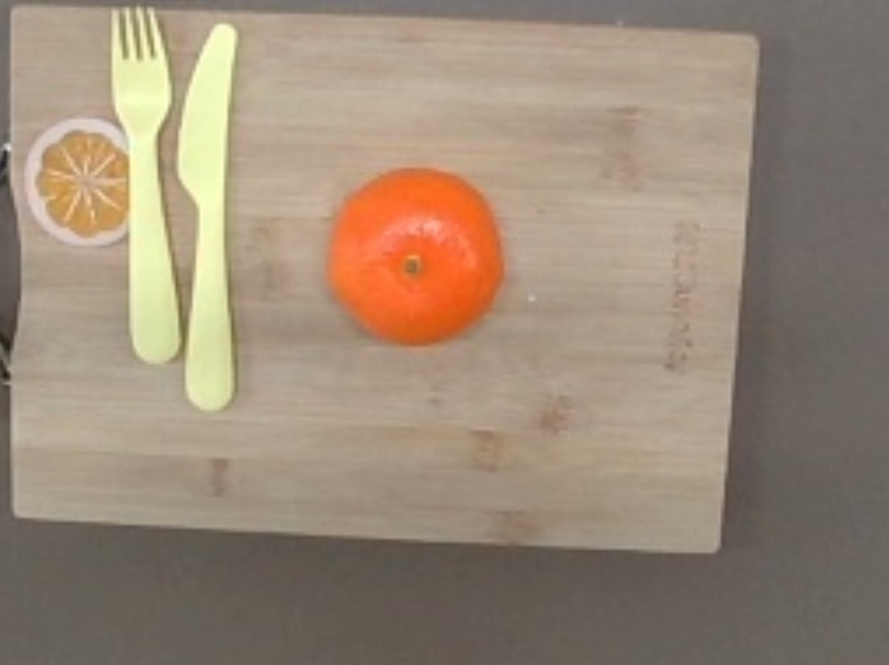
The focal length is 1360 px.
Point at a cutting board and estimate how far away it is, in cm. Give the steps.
Location: (572, 418)
Opposite edges: (22, 260), (739, 295)
Apparent size = sqrt((739 - 22)^2 + (295 - 260)^2) = 718 px
Actual size ≈ 32.3 cm
Depth = focal length * actual size / apparent size = 1360 * 32.3 / 718 = 61.2 cm
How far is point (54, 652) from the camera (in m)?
0.65
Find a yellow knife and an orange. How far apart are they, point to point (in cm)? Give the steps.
Yellow knife: pixel (215, 68), depth ≈ 59.7 cm
Orange: pixel (418, 260), depth ≈ 55.0 cm
Offset across the image ≈ 12.1 cm
Depth offset = 59.7 - 55.0 = 4.7 cm
Total distance = sqrt(offset across the image^2 + depth offset^2) = sqrt(12.1^2 + 4.7^2) = 13.0 cm
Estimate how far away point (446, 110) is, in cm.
59.9
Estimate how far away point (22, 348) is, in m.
0.62
